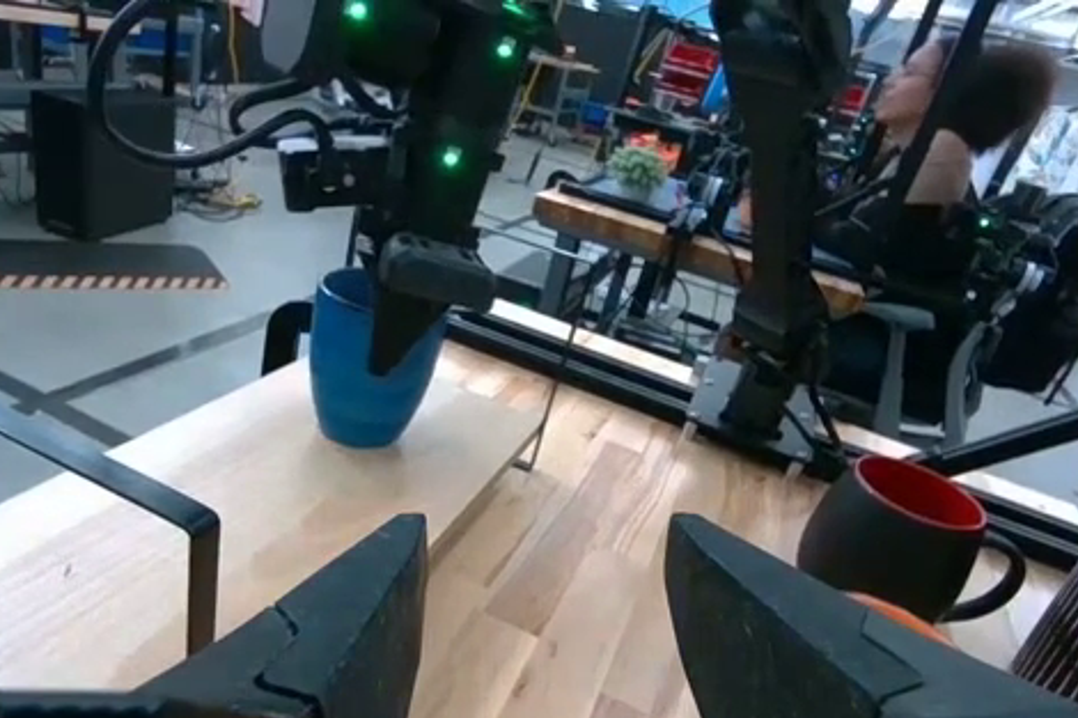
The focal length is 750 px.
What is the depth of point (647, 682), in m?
0.436
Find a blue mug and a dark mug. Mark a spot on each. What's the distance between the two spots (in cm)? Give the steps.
Blue mug: at (370, 402), depth ≈ 48.2 cm
Dark mug: at (893, 537), depth ≈ 46.3 cm
Difference in the image plane ≈ 34.1 cm
Depth difference = 48.2 - 46.3 = 1.9 cm
Total distance = √(difference in the image plane² + depth difference²) = √(34.1² + 1.9²) = 34.2 cm
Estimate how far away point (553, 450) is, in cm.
66.1
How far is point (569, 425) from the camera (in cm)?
71.0
